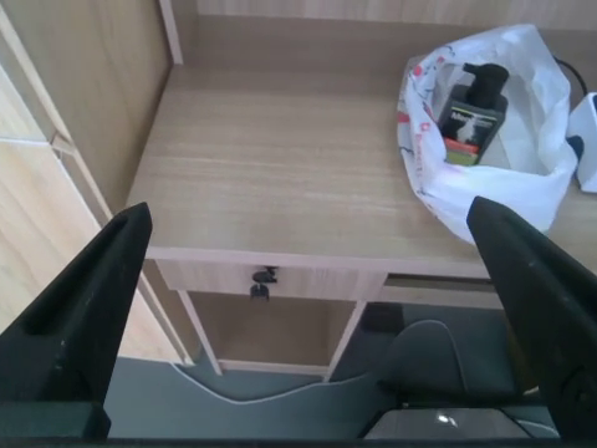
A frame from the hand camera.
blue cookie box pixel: Blue cookie box not visible.
estimated depth of pixel (411, 337): 45.3 inches.
real distance pixel (144, 144) to pixel (65, 235): 6.5 inches.
bag (x, y): (494, 125)
